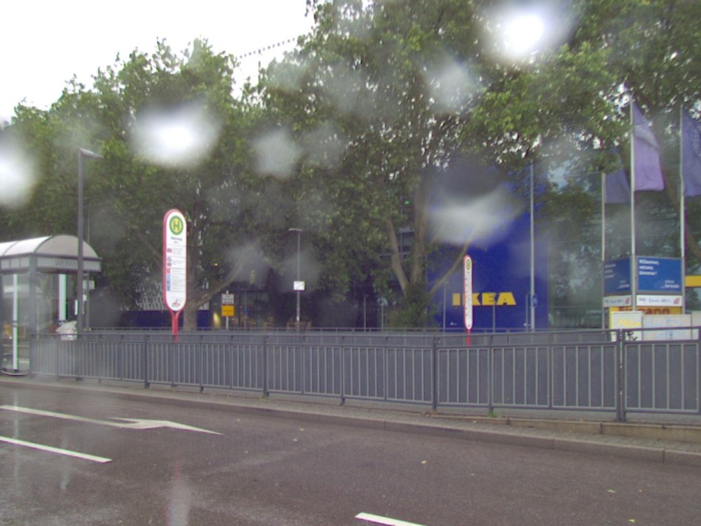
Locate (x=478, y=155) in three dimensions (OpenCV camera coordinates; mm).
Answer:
(4998, -4095, 28208)

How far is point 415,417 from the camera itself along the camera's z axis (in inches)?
334

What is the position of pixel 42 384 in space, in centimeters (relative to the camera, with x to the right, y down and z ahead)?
(-623, 238, 1315)

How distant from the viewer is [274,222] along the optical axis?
40845 millimetres

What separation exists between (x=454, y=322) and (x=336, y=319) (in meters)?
10.9

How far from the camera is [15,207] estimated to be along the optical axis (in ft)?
143

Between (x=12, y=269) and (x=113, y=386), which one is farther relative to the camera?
(x=12, y=269)

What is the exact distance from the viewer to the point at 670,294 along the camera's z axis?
1256 inches

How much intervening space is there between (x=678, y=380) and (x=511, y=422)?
5.67 feet

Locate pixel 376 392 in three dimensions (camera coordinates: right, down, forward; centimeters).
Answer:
(33, 168, 912)

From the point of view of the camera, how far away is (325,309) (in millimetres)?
59697

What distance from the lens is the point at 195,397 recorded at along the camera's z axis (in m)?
10.8

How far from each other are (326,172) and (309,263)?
11.3 meters

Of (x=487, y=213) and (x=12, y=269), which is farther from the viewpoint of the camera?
(x=487, y=213)

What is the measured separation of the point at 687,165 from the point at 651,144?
244 centimetres

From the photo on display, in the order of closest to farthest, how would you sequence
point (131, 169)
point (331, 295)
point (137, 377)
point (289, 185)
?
point (137, 377) < point (289, 185) < point (131, 169) < point (331, 295)

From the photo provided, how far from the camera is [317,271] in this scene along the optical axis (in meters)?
45.7

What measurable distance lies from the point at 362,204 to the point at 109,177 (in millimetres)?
17409

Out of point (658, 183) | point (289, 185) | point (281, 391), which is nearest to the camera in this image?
point (281, 391)

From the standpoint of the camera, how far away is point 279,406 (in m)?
9.55

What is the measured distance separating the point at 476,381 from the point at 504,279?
2094 inches

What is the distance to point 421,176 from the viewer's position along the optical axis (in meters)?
35.6

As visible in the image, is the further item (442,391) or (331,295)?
(331,295)
